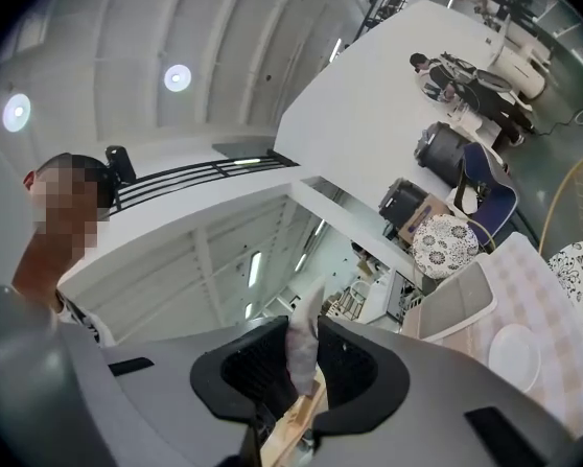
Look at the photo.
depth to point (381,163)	7.2 ft
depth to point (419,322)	1.5 ft
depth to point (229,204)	5.3 ft
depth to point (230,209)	5.5 ft
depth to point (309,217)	15.5 ft
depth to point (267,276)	15.3 ft
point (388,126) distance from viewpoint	6.3 ft
